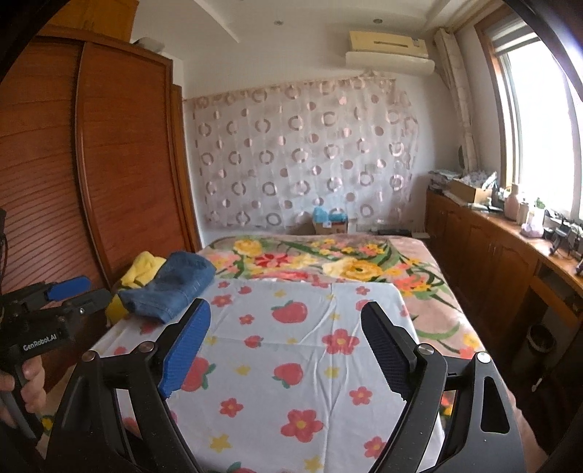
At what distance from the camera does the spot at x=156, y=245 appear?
43.7 inches
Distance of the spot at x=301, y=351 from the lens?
14.3 inches
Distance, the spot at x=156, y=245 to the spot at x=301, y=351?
42.1 inches
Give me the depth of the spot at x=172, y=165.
47.7 inches
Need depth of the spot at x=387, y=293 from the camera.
18.8 inches
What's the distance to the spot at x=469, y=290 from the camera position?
44.6 inches
